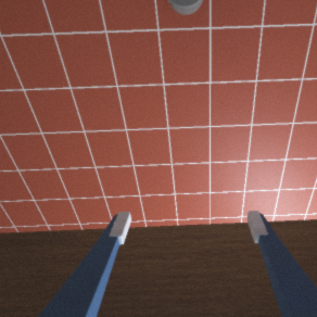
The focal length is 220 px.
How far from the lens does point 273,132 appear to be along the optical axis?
0.706ft

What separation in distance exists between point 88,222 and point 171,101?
202 mm

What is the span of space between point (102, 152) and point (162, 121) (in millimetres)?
78

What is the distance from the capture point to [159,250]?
125.8cm

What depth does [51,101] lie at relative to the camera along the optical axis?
9.18 inches

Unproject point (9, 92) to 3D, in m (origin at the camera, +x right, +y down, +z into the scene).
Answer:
(-0.137, -0.063, 0.234)

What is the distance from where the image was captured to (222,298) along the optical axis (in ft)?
4.778

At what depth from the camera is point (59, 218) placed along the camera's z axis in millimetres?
314

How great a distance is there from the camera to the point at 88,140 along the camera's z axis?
0.250 m

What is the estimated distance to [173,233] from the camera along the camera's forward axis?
1.176 m

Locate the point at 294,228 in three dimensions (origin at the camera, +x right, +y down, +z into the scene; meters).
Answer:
(0.750, 0.386, 1.067)

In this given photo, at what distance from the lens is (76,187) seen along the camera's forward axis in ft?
0.931

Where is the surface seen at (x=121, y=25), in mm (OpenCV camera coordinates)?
(-29, -111, 191)

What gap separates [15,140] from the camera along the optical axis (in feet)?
0.856
